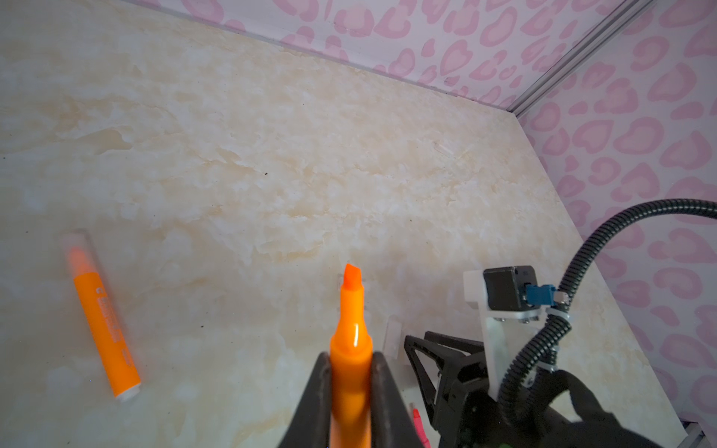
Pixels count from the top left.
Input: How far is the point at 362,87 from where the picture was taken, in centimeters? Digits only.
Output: 47.2
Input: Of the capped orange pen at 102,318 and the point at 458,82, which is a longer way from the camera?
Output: point at 458,82
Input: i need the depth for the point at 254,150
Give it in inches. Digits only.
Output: 12.7
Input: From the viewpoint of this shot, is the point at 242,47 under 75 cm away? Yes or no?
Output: yes
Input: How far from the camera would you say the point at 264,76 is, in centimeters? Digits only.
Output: 38.4
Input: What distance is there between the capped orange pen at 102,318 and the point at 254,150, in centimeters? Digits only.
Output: 21.5
